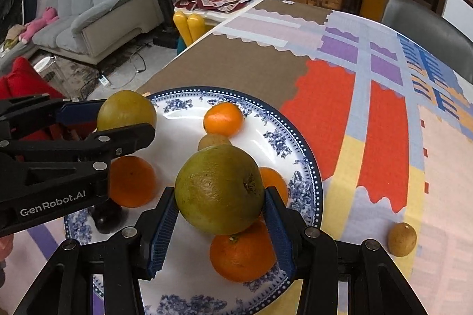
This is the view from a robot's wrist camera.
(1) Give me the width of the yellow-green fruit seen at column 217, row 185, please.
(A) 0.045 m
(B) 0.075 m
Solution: (A)
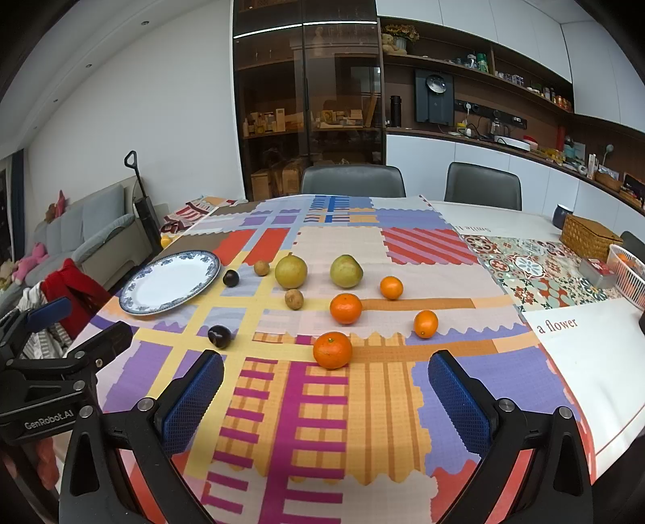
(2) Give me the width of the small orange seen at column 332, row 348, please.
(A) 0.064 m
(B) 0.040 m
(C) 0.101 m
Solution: (B)
